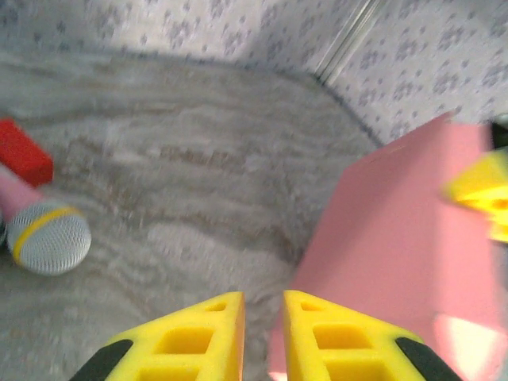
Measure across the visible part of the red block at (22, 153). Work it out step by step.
Actual size: about 3.2 cm
Opposite edges: (9, 168), (34, 141)
Size in the image = sqrt((34 - 9)^2 + (168 - 141)^2) = 37 px
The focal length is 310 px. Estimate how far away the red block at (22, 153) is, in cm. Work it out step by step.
Depth = focal length * actual size / size in the image = 310 * 3.2 / 37 = 26.8 cm
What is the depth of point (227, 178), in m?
0.405
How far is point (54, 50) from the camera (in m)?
0.410
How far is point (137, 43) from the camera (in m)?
0.495
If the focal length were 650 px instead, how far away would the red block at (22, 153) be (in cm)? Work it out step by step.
Depth = focal length * actual size / size in the image = 650 * 3.2 / 37 = 56.2 cm
